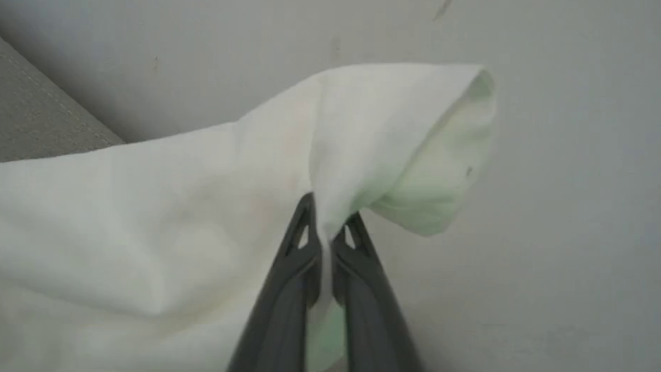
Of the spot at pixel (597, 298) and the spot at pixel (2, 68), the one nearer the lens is the spot at pixel (597, 298).
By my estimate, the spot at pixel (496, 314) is 28.6 centimeters from the camera.
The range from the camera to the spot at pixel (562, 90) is 17.0 centimeters.
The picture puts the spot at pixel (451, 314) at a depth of 30.7 centimeters.
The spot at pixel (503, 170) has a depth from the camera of 20.9 centimeters.
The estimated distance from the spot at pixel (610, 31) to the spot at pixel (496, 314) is 21.9 centimeters.
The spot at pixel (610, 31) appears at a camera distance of 14.8 centimeters.
